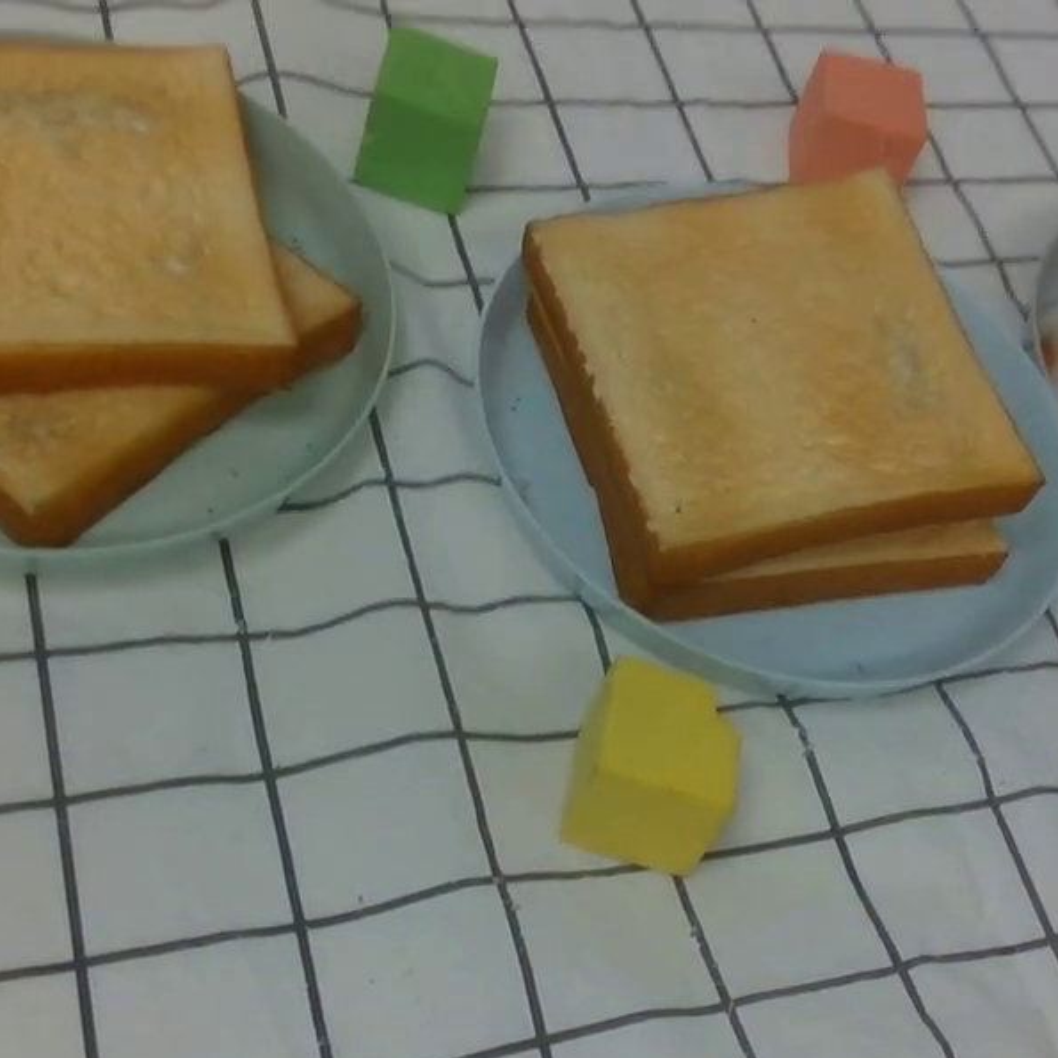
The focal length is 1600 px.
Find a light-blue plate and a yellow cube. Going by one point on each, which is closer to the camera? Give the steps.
Light-blue plate: pixel (873, 646), depth ≈ 45.7 cm
Yellow cube: pixel (653, 761), depth ≈ 37.8 cm
Comparison: 37.8 < 45.7
Closer to the camera: yellow cube
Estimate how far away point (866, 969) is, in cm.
40.2
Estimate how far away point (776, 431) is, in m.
0.44
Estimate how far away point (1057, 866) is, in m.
0.43
